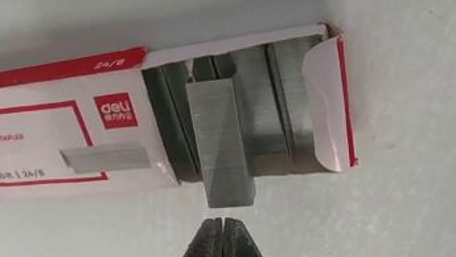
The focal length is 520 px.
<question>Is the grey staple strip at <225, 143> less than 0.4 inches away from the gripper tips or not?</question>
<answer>No</answer>
